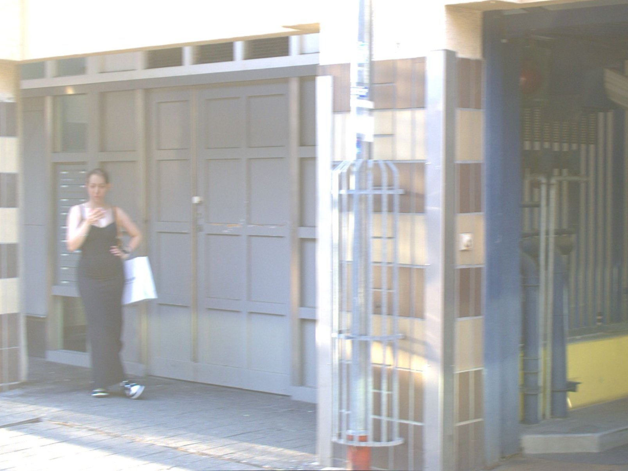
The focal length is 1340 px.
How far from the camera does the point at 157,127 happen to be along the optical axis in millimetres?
10066

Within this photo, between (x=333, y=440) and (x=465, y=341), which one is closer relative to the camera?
(x=465, y=341)

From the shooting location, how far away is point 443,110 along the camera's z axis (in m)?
6.40

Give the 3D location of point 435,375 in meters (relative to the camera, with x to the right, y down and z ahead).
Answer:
(0.59, 0.67, 6.49)

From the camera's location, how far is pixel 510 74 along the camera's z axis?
6.67 meters

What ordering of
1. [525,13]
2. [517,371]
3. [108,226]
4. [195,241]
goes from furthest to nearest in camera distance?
1. [195,241]
2. [108,226]
3. [517,371]
4. [525,13]

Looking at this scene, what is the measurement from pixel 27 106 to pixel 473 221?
4360 mm

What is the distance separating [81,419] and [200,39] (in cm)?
251

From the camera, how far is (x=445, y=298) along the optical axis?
254 inches

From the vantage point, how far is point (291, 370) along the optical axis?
9.17 m

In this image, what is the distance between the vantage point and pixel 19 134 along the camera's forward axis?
928 cm

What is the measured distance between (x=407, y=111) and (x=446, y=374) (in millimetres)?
1288

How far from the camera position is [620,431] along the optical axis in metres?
7.43

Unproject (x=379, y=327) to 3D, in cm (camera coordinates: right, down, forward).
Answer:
(31, 44, 647)

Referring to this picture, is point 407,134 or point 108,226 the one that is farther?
point 108,226

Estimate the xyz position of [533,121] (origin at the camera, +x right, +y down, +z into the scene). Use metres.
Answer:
(1.19, -0.62, 7.34)

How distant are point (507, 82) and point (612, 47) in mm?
1012

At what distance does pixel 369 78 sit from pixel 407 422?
167cm

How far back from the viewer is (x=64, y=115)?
10.9 m

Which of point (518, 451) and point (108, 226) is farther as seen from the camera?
point (108, 226)

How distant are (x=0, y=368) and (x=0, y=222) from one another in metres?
1.00

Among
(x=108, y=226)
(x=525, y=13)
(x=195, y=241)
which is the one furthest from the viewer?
(x=195, y=241)

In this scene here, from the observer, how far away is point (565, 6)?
6163 millimetres
